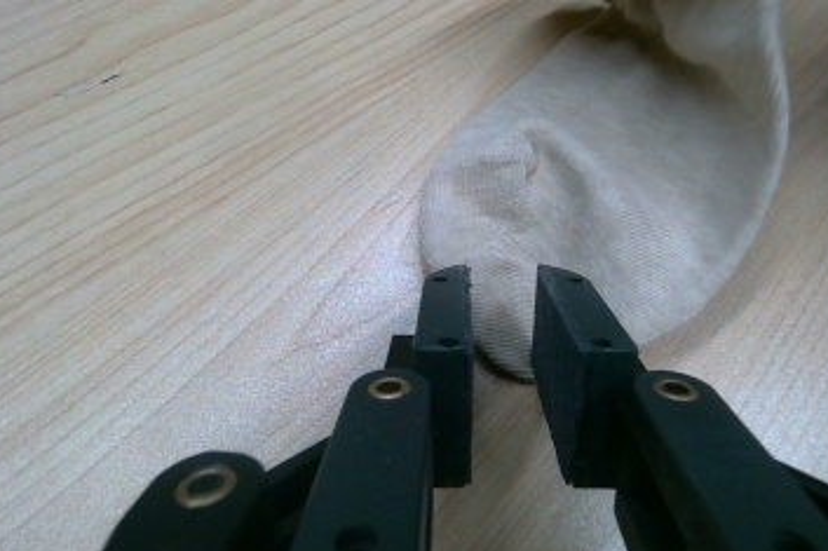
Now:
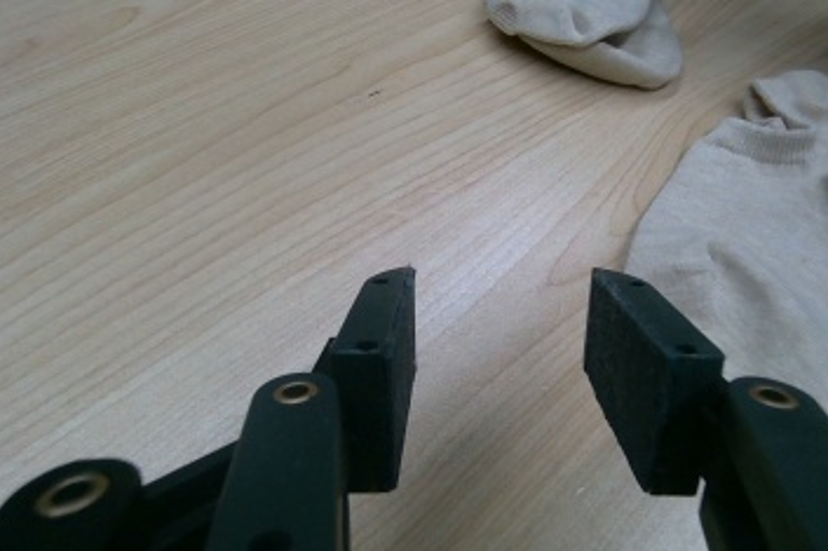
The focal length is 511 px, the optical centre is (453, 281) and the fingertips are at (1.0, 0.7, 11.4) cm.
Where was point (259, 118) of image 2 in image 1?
out of view
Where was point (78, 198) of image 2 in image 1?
out of view
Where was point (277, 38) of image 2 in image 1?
out of view
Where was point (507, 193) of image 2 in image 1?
[266, 211]
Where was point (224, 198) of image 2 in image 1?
out of view
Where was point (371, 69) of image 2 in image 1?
[115, 44]
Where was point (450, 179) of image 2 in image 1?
[189, 196]
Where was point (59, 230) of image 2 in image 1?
out of view
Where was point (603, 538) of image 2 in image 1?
out of view
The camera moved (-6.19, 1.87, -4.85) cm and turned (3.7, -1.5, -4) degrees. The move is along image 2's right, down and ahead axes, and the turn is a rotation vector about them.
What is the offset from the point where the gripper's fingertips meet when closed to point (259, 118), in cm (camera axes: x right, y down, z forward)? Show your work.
In image 1: out of view, so can't triangulate
Depth ≈ 19.4 cm
Right of the camera = (x - centre x) * depth / focal length = (259 - 453) * 19.4 / 511 = -7.4 cm
Down from the camera = (y - centre y) * depth / focal length = (118 - 281) * 19.4 / 511 = -6.2 cm
From the fingertips = (right, down, depth) - fingertips = (-7.4, -6.2, 19.4) - (1.0, 0.7, 11.4) = (-8.4, -6.9, 8.0) cm
Between the fingers? no
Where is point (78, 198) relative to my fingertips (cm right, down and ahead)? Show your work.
In image 1: out of view, so can't triangulate
Depth ≈ 16.9 cm
Right of the camera = (x - centre x) * depth / focal length = (78 - 453) * 16.9 / 511 = -12.4 cm
Down from the camera = (y - centre y) * depth / focal length = (198 - 281) * 16.9 / 511 = -2.7 cm
From the fingertips = (right, down, depth) - fingertips = (-12.4, -2.7, 16.9) - (1.0, 0.7, 11.4) = (-13.4, -3.4, 5.5) cm
Between the fingers? no
